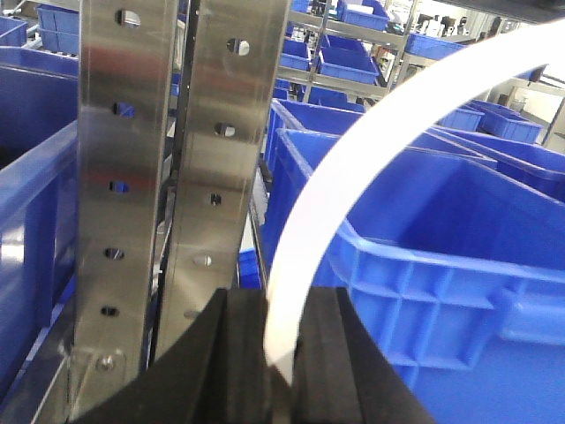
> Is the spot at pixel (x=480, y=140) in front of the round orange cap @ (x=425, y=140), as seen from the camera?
The camera can't see the round orange cap from here.
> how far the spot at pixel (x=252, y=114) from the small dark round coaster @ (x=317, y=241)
There isn't a small dark round coaster in this view.
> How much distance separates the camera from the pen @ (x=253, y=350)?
I can't tell, because I don't see any pen.
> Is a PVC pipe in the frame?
yes
